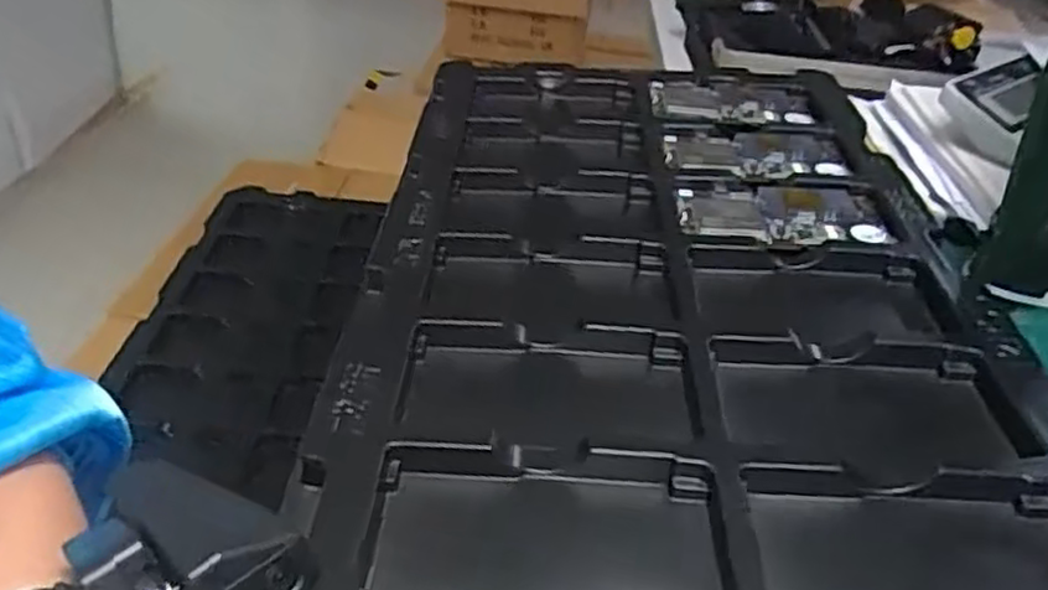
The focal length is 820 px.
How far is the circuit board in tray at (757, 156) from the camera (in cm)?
57.7
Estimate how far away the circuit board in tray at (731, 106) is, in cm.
64.2
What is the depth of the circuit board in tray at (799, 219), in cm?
50.7
